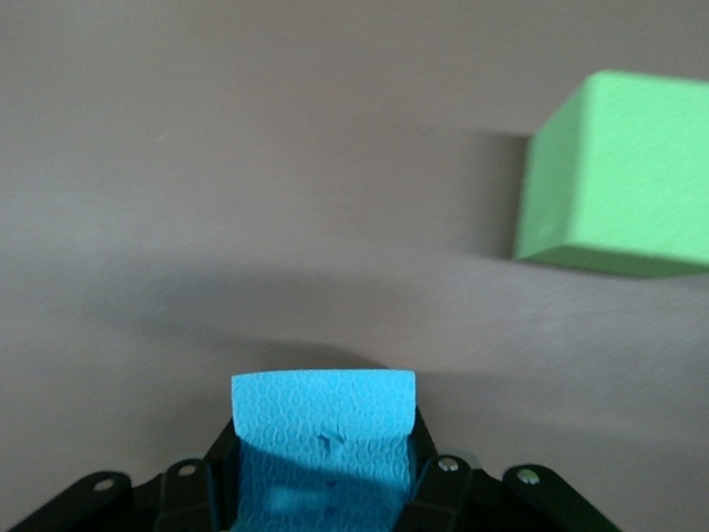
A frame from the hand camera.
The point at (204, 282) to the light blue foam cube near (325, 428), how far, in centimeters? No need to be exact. approx 12 cm
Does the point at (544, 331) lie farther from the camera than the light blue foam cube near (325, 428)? Yes
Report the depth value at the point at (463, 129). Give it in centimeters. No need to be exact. Somewhere near 21 cm.
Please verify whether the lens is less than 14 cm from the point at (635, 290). No
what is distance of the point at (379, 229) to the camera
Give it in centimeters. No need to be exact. It's about 21 cm away.
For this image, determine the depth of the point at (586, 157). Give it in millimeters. The point at (586, 157) sits about 149 mm away.
